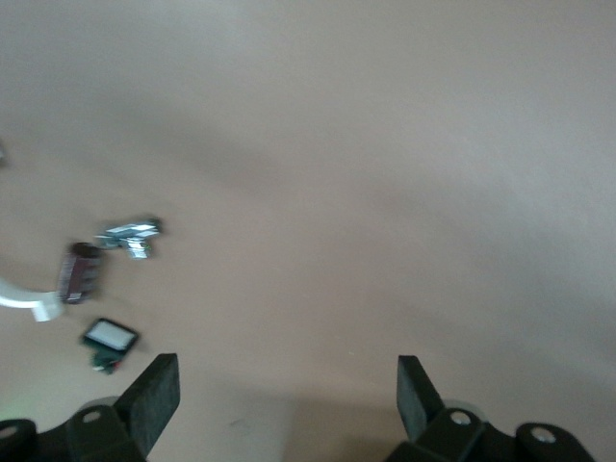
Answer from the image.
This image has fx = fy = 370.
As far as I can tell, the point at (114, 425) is 0.104 m from the camera.
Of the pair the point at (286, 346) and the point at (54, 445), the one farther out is the point at (286, 346).
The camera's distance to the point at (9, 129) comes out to 0.357 m.
